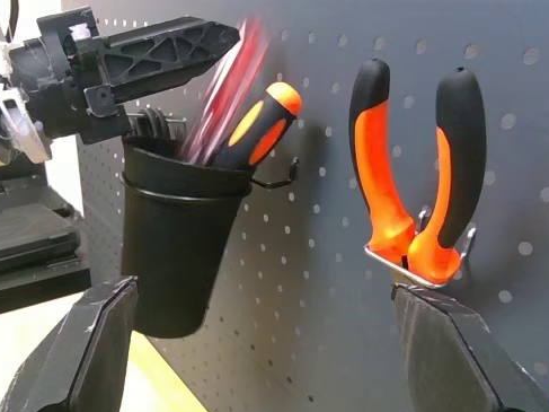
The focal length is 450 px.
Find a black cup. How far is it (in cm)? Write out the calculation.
Position in the image: (180, 206)
Opposite edges: (124, 237), (227, 240)
Size in pixels = √((227 - 124)² + (240 - 237)²) = 103 px
Actual size ≈ 6.3 cm
Distance = focal length · actual size / size in pixels = 450 · 6.3 / 103 = 27.5 cm
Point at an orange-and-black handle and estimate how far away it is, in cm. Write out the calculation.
Position in the image: (265, 123)
Opposite edges: (243, 119), (274, 145)
Size in pixels = √((274 - 243)² + (145 - 119)²) = 40 px
Actual size ≈ 2.3 cm
Distance = focal length · actual size / size in pixels = 450 · 2.3 / 40 = 25.9 cm
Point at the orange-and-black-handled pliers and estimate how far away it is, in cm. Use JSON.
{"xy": [425, 253], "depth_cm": 18.8}
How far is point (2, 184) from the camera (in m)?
1.340
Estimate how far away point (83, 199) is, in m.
0.705
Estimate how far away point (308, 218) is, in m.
0.298
